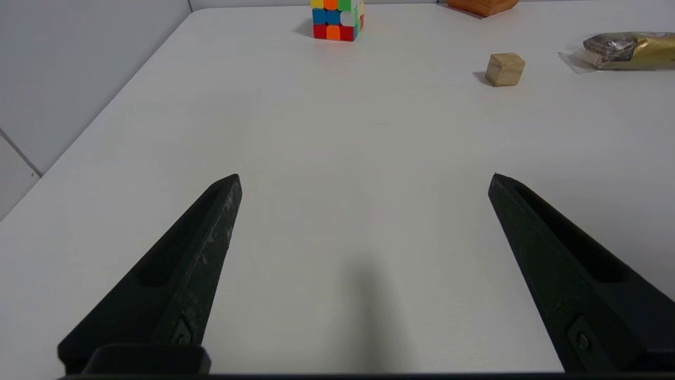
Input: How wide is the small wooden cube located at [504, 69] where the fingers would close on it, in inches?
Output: approx. 1.4 inches
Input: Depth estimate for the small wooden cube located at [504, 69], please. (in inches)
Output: approx. 14.0 inches
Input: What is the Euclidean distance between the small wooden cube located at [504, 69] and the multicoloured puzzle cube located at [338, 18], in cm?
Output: approx. 22.4 centimetres
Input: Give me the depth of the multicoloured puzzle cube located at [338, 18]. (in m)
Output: approx. 0.451 metres
